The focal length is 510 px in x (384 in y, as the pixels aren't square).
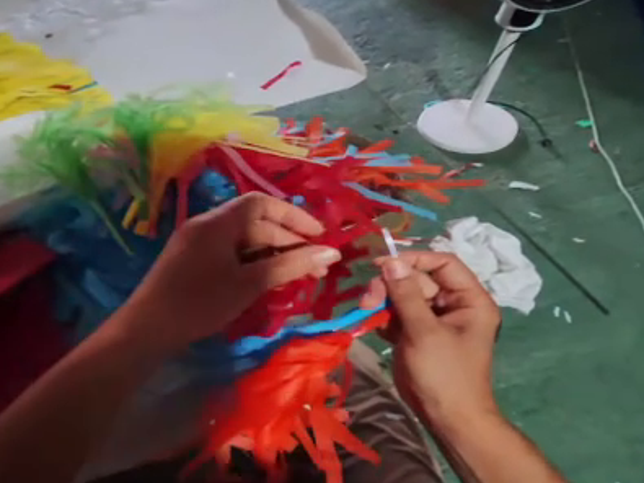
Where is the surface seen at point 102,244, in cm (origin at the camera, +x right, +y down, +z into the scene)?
(-17.9, 0.2, 39.1)

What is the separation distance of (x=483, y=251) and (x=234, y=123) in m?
0.251

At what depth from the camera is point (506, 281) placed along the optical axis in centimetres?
42.9

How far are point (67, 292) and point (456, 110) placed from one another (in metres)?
1.570

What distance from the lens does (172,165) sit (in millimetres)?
404

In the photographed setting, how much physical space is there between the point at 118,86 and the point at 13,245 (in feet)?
0.951

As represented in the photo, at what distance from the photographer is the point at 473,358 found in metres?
0.333

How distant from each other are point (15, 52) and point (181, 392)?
54.5cm

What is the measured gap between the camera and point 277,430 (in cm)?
34.5

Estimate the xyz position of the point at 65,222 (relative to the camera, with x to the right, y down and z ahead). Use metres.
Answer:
(-0.218, -0.022, 0.403)

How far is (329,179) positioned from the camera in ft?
1.356

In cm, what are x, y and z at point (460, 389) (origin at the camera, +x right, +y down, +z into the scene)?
(7.8, 11.4, 32.7)

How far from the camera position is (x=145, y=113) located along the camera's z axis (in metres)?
0.393

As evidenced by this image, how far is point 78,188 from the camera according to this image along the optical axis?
1.269 ft

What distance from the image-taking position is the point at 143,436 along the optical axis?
32.2 cm

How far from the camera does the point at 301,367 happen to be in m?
0.321
